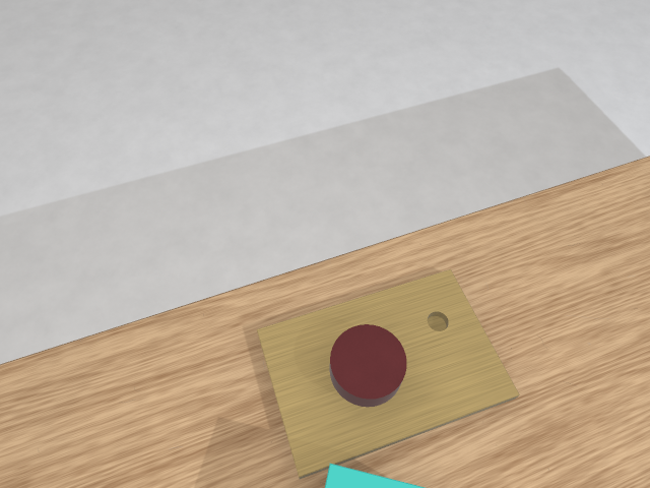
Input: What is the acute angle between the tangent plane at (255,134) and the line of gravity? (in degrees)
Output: 90 deg.
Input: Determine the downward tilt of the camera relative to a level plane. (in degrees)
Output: 58 deg.
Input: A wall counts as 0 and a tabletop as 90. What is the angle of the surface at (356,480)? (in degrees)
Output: 90 deg.
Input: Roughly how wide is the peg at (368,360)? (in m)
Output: 0.05 m.
